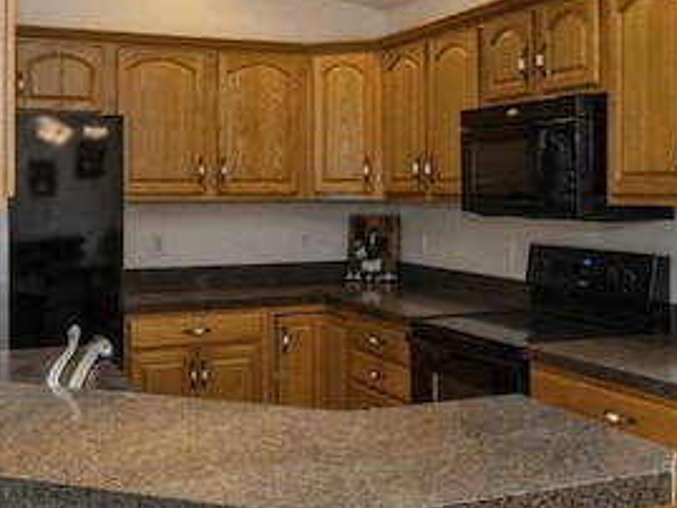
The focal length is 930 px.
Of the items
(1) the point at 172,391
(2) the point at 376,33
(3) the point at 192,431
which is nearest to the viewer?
(3) the point at 192,431

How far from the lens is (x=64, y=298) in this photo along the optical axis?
3.73 m

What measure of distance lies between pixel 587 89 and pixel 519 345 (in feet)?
2.93

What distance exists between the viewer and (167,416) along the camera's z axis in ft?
4.76

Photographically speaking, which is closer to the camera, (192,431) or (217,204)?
(192,431)

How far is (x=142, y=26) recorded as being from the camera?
463 cm

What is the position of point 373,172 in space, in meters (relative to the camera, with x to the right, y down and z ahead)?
(0.17, -0.41, 4.58)

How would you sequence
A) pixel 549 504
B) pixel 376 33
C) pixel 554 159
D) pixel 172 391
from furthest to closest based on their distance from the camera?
pixel 376 33, pixel 172 391, pixel 554 159, pixel 549 504

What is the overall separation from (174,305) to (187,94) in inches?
40.3

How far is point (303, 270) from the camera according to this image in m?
4.98

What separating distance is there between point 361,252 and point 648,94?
2.35 metres

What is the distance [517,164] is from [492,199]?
8.9 inches

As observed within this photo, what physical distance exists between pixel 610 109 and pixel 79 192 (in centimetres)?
210

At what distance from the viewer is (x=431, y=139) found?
4.12 m

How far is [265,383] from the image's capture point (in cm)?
432

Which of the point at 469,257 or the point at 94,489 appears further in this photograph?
the point at 469,257

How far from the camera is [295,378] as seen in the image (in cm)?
437

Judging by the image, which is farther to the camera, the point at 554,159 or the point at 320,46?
the point at 320,46

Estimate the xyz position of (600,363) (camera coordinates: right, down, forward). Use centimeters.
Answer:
(74, 31, 265)

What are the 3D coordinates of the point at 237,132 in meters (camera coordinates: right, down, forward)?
(-0.49, -0.60, 4.49)

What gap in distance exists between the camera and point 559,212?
3191 millimetres

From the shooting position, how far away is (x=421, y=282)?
4.80 meters

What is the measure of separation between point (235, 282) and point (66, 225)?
4.09ft
